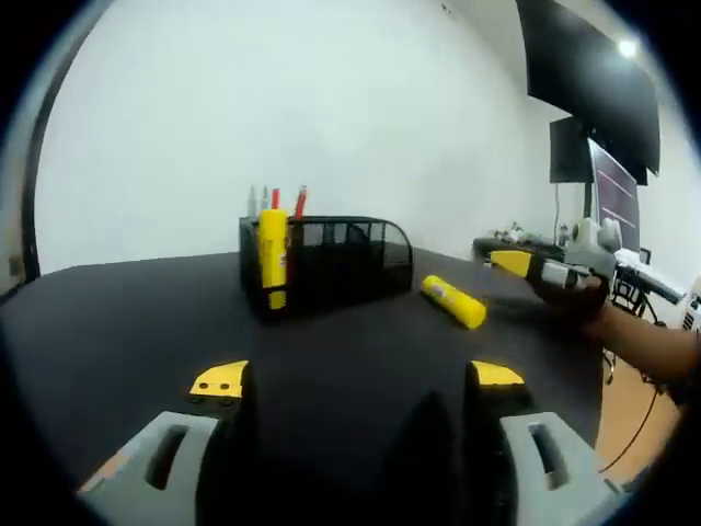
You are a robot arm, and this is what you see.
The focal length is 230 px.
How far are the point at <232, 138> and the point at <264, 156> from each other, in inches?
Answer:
3.9in
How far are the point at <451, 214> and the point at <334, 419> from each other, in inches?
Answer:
40.8in
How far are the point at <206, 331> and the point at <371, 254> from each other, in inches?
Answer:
10.3in
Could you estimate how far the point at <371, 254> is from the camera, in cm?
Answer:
36.7cm
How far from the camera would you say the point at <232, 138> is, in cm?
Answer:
45.6cm
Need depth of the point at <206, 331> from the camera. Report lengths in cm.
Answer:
18.7cm
